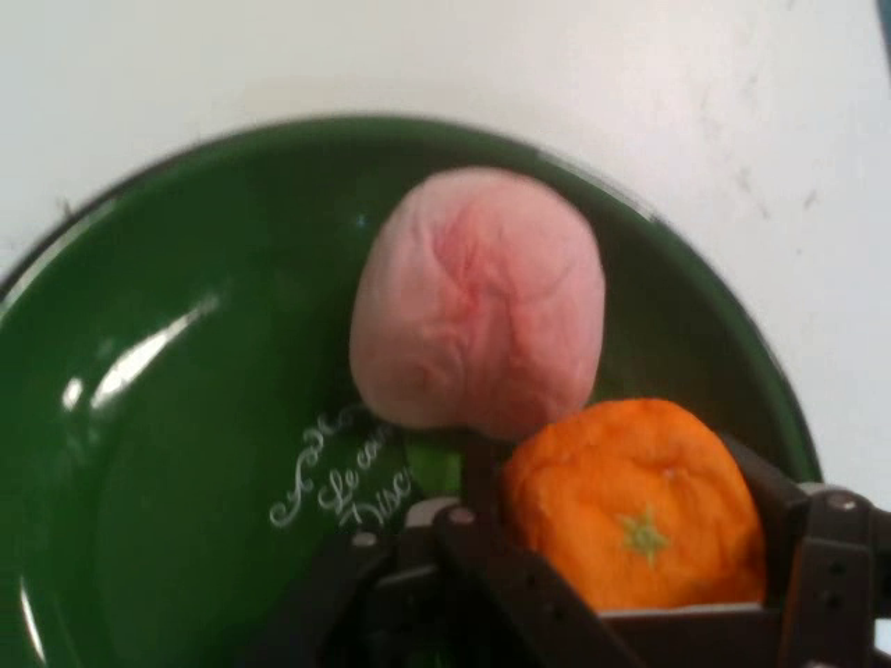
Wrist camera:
**To touch the pink peach-like fruit at column 476, row 298 and then the orange fruit at column 634, row 510, should the gripper travel to the left or right?**
Right

**Facing the camera, which way do I nudge the orange fruit at column 634, row 510 so it gets nearer the pink peach-like fruit at column 476, row 298, my right or left?**
Right

